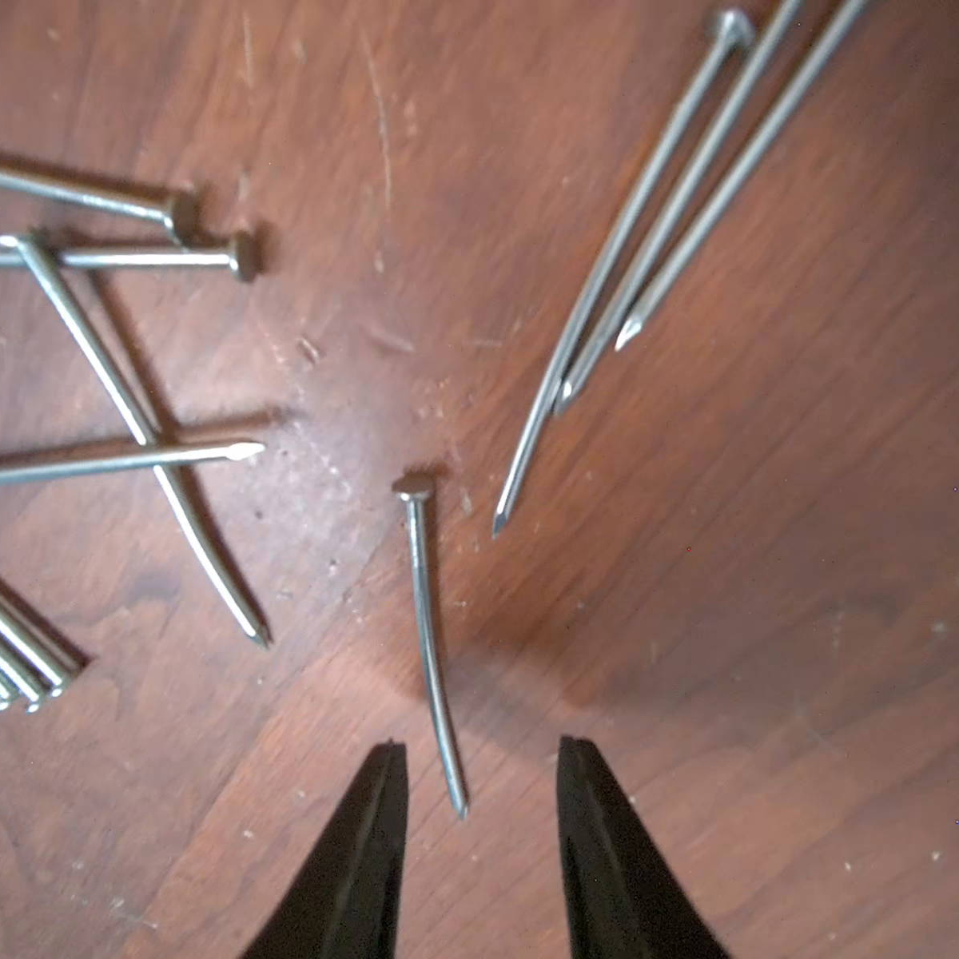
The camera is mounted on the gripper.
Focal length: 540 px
Question: whats the distance to the nail @ x=413, y=487 from the gripper fingers
A. 5cm
B. 16cm
C. 9cm
D. 3cm
Answer: A

